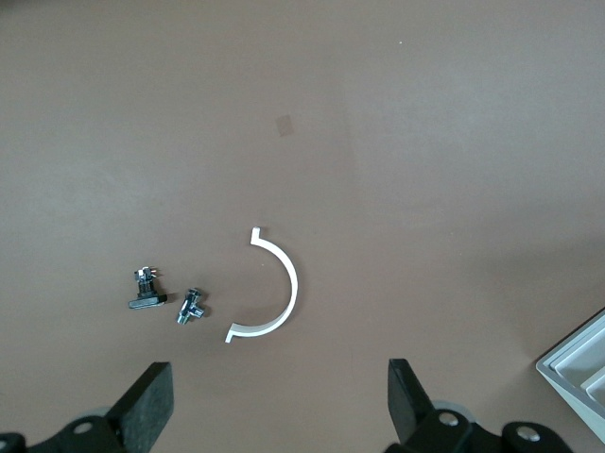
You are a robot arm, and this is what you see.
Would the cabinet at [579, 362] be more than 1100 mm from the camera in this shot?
no
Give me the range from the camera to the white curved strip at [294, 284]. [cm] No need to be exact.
58 cm
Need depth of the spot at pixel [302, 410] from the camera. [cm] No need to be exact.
62 cm
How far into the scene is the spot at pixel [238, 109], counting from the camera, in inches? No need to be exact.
22 in
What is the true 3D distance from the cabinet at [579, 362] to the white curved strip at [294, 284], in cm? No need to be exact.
46 cm
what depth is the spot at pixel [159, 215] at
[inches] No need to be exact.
23 in
